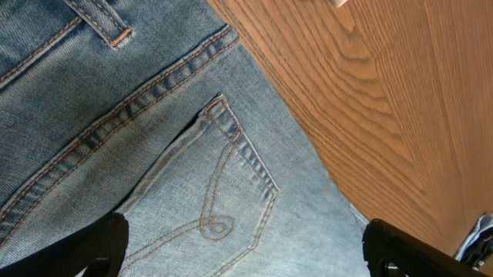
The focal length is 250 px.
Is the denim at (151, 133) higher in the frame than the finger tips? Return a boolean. true
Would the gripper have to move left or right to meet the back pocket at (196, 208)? left
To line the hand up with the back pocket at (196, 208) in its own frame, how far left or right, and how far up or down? left: 3.9 cm; down: 6.2 cm
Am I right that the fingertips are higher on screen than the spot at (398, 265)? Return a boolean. true
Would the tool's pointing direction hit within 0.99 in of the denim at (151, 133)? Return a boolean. false
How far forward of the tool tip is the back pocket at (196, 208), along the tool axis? approximately 8.1 cm
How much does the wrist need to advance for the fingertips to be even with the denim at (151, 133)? approximately 7.2 cm
